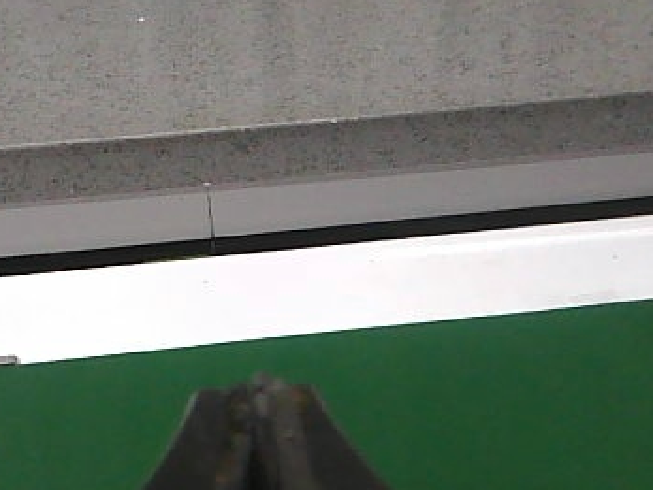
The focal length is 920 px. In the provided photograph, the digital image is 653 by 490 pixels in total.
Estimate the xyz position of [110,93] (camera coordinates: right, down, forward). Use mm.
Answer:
(-143, -100, 599)

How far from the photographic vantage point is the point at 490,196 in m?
0.63

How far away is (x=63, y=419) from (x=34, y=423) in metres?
0.01

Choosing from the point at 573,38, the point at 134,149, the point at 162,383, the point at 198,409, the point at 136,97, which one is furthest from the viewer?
the point at 573,38

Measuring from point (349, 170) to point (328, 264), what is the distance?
0.208 feet

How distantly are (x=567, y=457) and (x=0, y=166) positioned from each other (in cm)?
36.2

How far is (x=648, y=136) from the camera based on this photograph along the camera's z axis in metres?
0.61

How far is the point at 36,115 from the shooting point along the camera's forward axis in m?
0.57

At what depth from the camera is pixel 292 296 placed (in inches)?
22.68

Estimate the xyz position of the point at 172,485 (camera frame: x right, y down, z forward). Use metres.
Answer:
(-0.015, 0.023, 0.088)

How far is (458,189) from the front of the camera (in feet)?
2.03

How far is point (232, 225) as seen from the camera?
61.0cm

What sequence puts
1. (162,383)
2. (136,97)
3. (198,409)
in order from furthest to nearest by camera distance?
(136,97)
(162,383)
(198,409)

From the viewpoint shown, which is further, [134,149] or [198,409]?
[134,149]

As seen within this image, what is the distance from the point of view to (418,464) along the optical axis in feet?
1.23

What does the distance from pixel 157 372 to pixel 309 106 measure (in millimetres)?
227

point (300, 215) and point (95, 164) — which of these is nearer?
point (95, 164)

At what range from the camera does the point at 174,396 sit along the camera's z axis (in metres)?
0.41

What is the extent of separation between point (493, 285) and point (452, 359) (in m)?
0.17

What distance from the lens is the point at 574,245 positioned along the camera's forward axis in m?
0.62

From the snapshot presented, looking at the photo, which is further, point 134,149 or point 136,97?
point 136,97

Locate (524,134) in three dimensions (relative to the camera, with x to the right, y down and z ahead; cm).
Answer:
(12.3, -6.9, 59.2)

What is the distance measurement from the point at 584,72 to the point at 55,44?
369 mm
